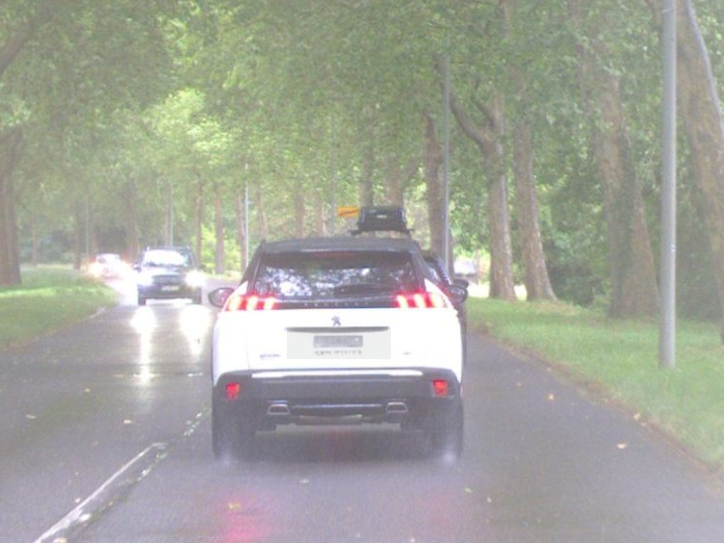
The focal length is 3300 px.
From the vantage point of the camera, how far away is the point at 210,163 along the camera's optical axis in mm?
22050

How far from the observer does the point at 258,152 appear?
72.4ft

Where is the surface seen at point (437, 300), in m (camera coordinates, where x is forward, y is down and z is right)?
(22.11, 0.19, 0.51)

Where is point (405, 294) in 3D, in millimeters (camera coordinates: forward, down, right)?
(22146, 153, 293)

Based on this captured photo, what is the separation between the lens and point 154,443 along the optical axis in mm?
23523

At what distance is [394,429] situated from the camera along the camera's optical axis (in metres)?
22.3

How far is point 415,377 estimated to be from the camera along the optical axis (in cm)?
2201

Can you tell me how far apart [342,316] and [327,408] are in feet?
2.36

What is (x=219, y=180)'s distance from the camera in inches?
875

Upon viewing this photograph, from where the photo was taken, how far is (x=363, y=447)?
22125 millimetres

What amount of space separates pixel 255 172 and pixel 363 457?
2.02 m

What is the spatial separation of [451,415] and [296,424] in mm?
1047

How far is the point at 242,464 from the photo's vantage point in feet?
71.0

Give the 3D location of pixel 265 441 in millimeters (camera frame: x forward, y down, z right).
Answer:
(22002, 1125, -646)

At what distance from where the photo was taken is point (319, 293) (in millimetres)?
22205
